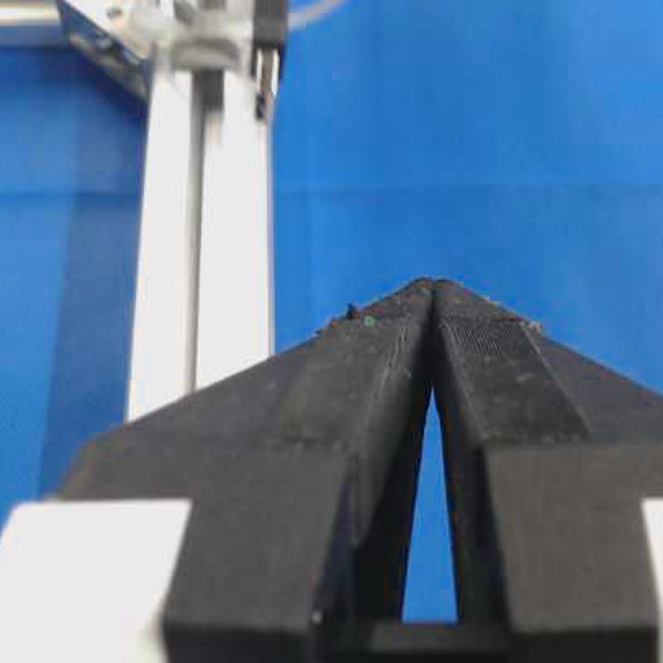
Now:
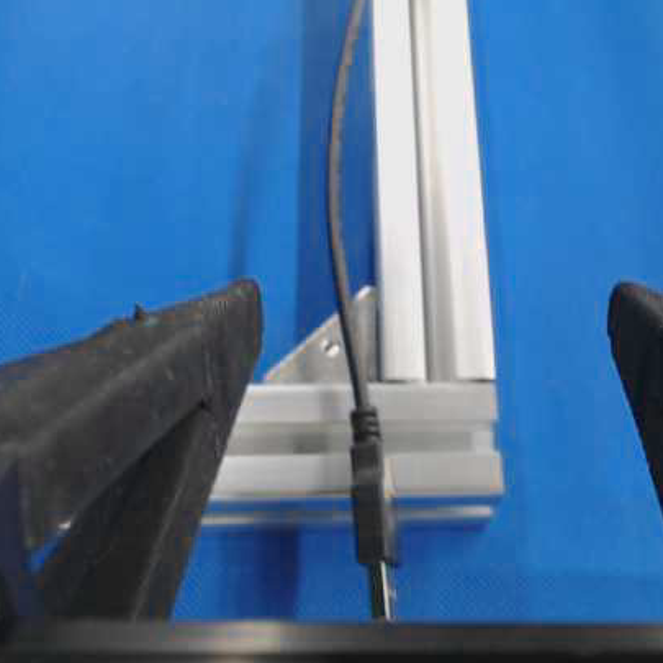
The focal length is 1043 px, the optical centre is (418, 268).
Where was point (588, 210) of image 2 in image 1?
out of view
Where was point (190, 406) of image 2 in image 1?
on the gripper
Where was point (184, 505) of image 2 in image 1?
on the gripper
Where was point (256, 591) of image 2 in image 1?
out of view
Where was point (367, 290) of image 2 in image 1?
out of view
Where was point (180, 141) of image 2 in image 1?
out of view
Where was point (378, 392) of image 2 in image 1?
out of view
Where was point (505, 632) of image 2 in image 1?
on the gripper
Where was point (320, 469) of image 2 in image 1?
out of view
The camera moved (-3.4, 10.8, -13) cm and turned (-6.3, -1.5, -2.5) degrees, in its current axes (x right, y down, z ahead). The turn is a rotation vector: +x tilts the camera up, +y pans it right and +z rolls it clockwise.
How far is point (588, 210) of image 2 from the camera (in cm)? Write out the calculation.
In image 1: out of view, so can't triangulate
Depth by eye ≈ 33.6 cm
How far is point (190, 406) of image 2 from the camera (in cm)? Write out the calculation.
In image 1: it moves with the camera, so can't triangulate
Depth by eye ≈ 12.4 cm
